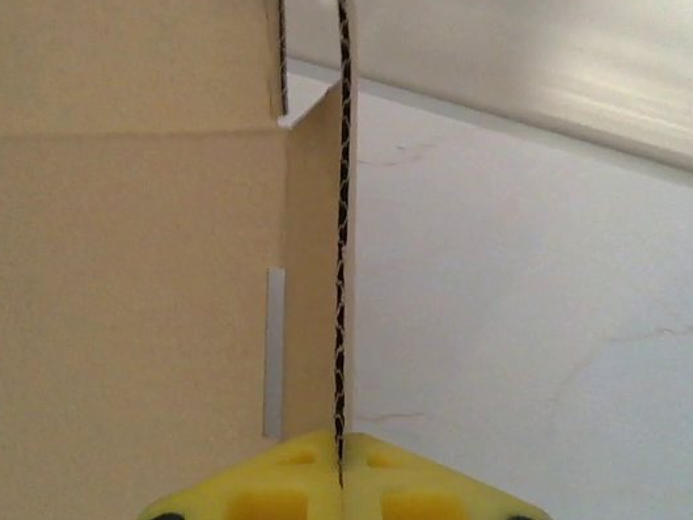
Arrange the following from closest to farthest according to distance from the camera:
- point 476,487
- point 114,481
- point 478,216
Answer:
point 476,487 → point 114,481 → point 478,216

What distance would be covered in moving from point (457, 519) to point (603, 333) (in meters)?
0.256

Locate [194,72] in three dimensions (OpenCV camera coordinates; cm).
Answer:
(-5.4, -6.7, 18.4)

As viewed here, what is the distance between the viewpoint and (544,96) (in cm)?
37.4

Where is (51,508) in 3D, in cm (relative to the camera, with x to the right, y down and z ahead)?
(-10.6, 8.9, 17.8)

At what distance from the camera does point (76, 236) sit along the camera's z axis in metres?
0.193

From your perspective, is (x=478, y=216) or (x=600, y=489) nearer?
(x=600, y=489)

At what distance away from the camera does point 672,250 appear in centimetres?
32.0

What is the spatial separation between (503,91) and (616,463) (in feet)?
0.855

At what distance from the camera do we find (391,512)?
2.76 inches

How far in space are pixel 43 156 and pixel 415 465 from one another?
0.189 metres

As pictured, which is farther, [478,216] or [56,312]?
[478,216]

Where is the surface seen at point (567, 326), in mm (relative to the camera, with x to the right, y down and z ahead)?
(124, 37, 288)

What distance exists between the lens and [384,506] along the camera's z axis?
0.069 meters

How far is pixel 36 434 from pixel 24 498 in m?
0.023

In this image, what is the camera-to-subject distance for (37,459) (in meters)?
0.180

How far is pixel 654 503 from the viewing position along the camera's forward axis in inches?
9.41

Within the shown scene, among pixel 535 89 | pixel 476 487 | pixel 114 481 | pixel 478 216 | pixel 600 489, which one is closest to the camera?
pixel 476 487

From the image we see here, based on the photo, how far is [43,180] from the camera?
0.645ft

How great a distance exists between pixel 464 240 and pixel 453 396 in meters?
0.099

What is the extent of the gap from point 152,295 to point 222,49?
9.1 cm

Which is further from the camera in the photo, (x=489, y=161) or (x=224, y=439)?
(x=489, y=161)

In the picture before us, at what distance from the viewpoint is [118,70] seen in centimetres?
18.5
